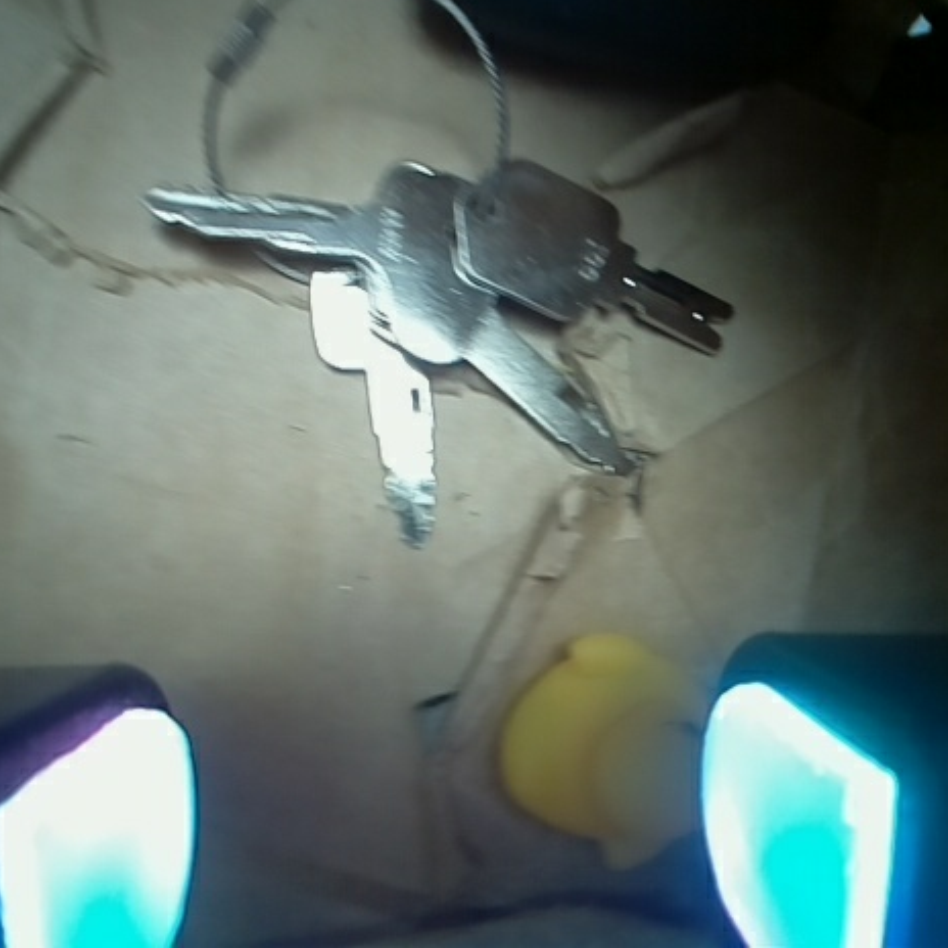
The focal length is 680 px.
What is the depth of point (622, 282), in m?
0.125
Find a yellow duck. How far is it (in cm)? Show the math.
Position in the image: (601, 734)
Endpoints: (564, 830), (672, 664)
Size in pixels = √((672 − 564)² + (830 − 664)²) = 198 px
True size ≈ 3.5 cm
Distance from the camera = focal length × true size / size in pixels = 680 × 3.5 / 198 = 12.0 cm
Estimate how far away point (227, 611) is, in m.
0.121
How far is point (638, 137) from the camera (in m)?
0.127
